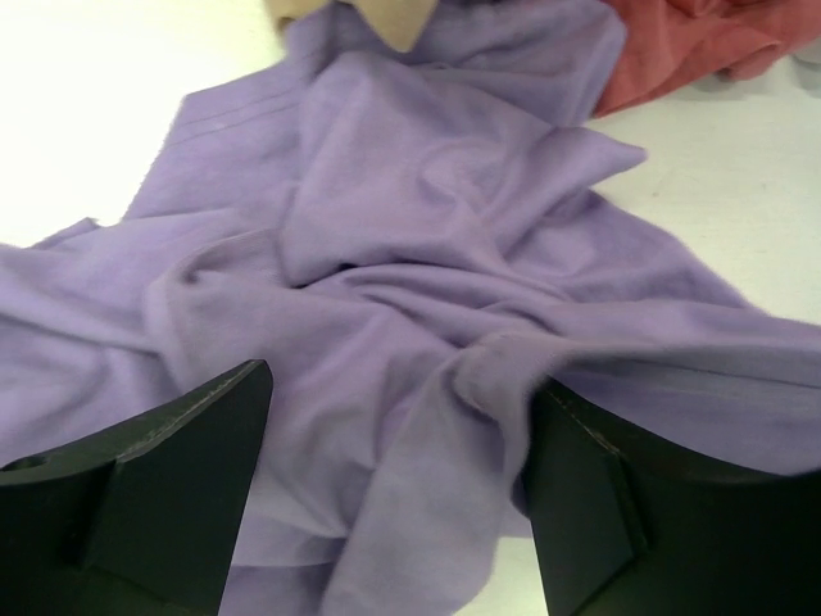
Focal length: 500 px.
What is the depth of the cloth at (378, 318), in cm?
19.6
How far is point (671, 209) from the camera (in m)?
0.271
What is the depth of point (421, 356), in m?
0.170
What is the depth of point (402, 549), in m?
0.160
